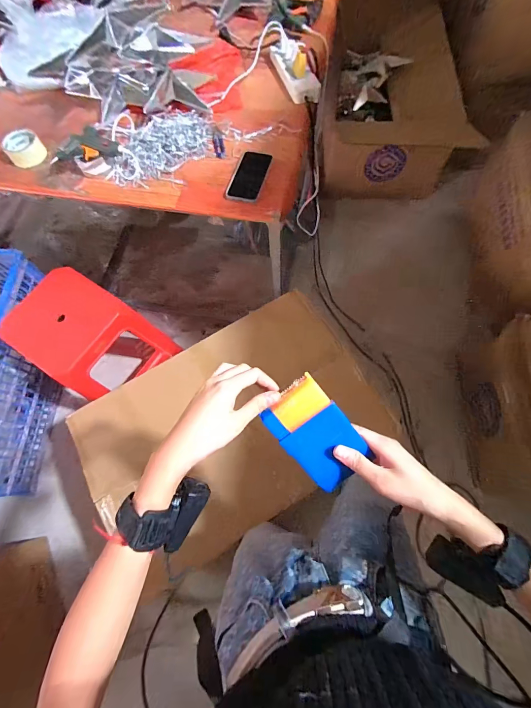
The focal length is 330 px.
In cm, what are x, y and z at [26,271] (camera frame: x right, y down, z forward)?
(-91.1, -31.4, 125.2)

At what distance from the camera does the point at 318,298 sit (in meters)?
1.610

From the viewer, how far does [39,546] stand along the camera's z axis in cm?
120.8

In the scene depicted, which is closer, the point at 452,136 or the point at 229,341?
the point at 229,341

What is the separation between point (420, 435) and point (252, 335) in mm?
896

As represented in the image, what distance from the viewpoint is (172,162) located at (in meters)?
0.826

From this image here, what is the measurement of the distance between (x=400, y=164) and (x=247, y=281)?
1.013 meters

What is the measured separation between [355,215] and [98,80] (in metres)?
1.380

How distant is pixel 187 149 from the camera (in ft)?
2.754

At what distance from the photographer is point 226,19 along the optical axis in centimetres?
106.7

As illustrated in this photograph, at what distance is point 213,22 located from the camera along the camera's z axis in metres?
1.068

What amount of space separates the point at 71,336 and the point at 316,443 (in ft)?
3.152

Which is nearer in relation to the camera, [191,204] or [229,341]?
[191,204]

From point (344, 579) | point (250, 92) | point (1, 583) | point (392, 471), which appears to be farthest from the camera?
point (1, 583)

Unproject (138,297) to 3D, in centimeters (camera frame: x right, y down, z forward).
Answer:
(-60.8, -27.2, 157.6)

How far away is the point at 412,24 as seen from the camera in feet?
5.221

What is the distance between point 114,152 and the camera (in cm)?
79.2

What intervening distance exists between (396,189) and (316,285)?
720 mm

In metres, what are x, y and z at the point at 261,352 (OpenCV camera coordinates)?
(-0.012, -0.004, 1.014)

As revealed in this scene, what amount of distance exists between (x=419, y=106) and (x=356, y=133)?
347mm

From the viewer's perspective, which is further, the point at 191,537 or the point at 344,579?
the point at 191,537

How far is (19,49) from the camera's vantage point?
952 millimetres

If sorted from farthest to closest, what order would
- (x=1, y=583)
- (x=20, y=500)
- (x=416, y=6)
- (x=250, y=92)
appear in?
(x=416, y=6) → (x=20, y=500) → (x=1, y=583) → (x=250, y=92)
